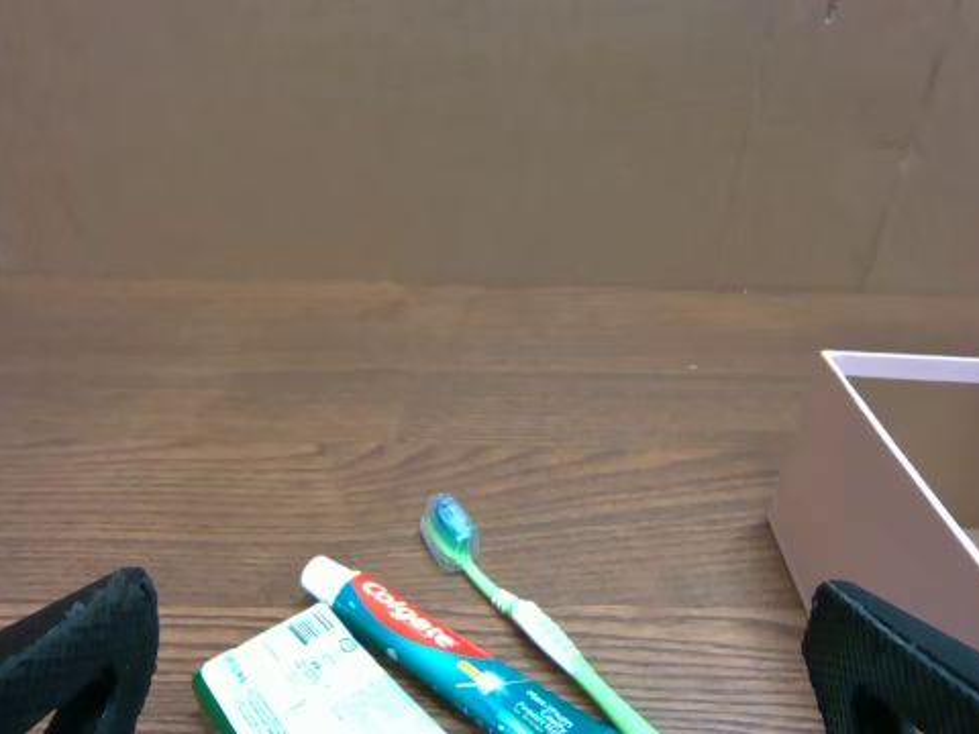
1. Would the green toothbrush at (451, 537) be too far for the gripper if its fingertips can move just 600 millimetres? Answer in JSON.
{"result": false}
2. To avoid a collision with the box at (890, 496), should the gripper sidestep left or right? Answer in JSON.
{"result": "left"}
